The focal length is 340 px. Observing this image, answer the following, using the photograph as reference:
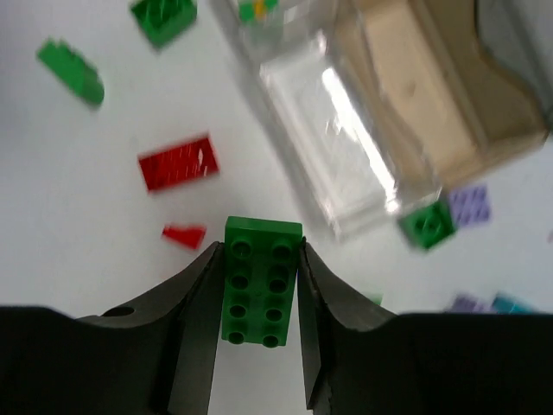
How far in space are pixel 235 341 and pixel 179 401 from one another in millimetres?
84

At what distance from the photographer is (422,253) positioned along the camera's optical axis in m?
0.296

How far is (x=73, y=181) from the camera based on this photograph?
0.984 feet

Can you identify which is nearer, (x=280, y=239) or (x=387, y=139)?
(x=280, y=239)

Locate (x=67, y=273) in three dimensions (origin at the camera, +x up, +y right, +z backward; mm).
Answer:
(-56, -190, -305)

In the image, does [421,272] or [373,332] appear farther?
[421,272]

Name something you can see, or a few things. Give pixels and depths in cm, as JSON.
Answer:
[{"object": "tray", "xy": [415, 86], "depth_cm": 28.6}]

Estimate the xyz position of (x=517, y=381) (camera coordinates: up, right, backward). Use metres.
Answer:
(-0.015, 0.021, -0.030)

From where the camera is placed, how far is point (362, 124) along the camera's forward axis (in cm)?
29.0

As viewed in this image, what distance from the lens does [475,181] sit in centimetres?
28.9

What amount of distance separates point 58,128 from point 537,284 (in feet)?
1.464

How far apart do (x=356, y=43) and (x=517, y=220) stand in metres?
0.207

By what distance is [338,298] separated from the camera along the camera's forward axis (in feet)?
0.281

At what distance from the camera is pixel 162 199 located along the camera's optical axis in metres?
0.299

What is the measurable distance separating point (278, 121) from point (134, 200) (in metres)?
0.145

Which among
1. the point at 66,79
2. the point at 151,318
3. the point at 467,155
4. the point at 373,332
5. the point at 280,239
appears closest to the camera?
the point at 373,332

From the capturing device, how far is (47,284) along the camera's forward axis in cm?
30.6

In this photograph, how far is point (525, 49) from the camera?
281 mm
